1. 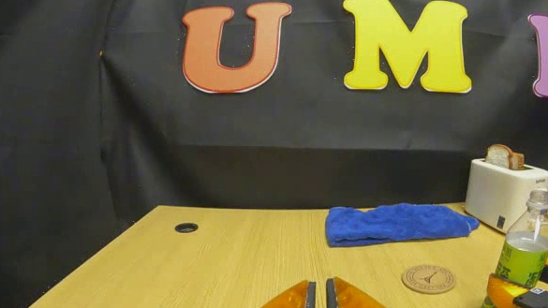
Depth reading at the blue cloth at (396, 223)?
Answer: 55.6 cm
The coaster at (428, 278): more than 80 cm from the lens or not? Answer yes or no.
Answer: no
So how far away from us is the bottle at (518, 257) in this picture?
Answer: 19.6 cm
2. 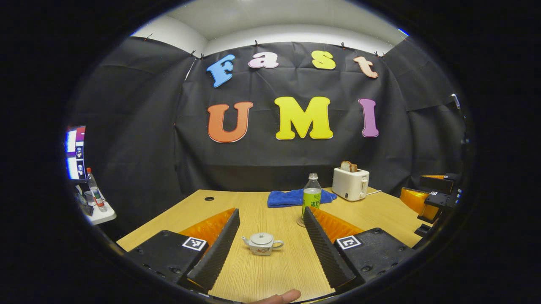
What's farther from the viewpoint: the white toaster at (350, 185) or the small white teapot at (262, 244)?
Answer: the white toaster
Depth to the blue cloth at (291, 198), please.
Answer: 59.5 cm
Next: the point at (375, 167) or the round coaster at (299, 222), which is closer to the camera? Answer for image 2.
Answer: the round coaster at (299, 222)
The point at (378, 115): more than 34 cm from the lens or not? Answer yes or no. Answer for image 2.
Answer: yes
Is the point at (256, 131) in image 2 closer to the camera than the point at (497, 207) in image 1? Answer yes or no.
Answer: no
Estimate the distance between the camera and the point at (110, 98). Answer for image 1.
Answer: 78.2 cm
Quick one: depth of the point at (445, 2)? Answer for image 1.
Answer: 61.9 cm
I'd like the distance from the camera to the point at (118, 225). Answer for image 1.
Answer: 81.1 cm
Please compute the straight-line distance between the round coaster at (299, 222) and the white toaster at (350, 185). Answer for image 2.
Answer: 30.4 cm
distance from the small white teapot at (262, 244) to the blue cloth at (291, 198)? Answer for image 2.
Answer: 37.8 cm
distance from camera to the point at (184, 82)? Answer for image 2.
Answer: 79.6 cm
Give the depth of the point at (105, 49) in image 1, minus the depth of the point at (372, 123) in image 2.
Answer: 10.6 cm
